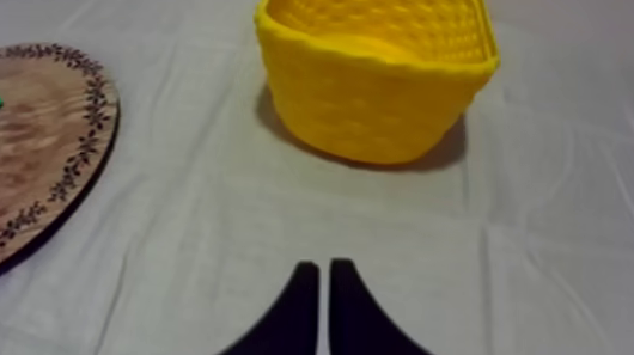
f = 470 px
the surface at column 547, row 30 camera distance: 60.2cm
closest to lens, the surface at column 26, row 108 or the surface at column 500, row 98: The surface at column 26, row 108
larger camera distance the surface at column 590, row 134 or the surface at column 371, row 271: The surface at column 590, row 134
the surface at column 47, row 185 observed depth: 30.9cm
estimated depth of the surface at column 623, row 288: 31.6cm
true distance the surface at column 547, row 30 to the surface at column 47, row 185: 65.5cm
